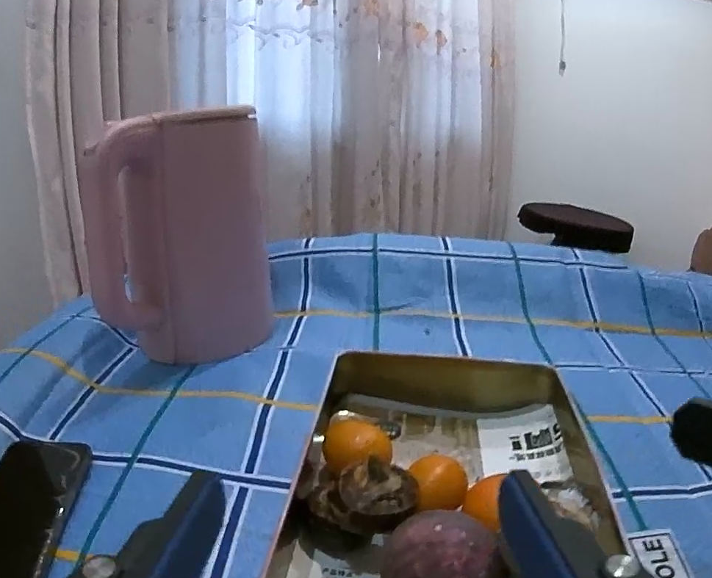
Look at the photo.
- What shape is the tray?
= Rectangular
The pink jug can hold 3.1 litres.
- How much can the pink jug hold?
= 3.1 litres
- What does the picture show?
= A gripper reaches over a tray of fruit on a blue table covering, with a pink jug, a phone and curtains nearby.
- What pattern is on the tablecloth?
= Plaid lines
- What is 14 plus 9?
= 23
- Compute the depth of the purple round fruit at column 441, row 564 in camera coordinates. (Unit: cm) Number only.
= 14
